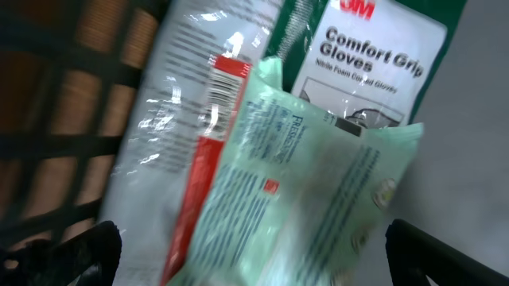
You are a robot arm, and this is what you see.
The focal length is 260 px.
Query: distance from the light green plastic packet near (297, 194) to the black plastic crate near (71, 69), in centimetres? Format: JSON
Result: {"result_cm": 10.0}
